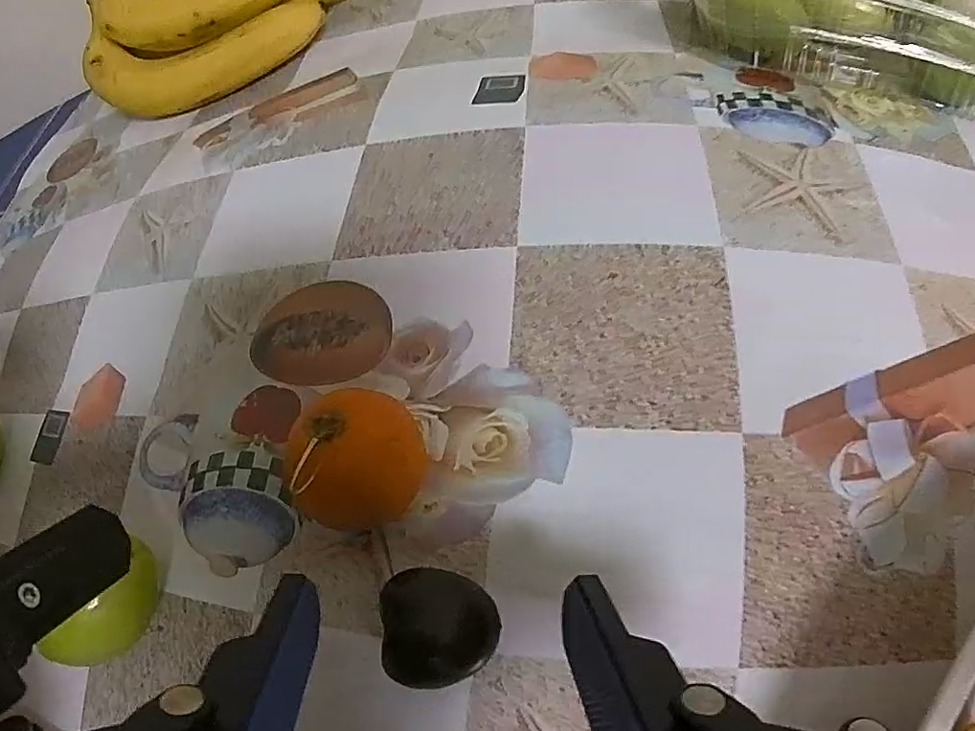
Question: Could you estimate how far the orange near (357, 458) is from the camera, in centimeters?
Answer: The camera is 13.8 cm from the orange near (357, 458).

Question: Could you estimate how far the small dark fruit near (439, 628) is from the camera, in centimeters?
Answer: The camera is 12.6 cm from the small dark fruit near (439, 628).

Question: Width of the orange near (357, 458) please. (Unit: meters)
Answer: Maybe 0.035 m.

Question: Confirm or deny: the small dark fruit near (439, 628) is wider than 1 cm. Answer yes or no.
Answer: yes

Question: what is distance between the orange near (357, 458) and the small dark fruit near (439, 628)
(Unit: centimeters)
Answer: About 4.4 cm, straight-line.

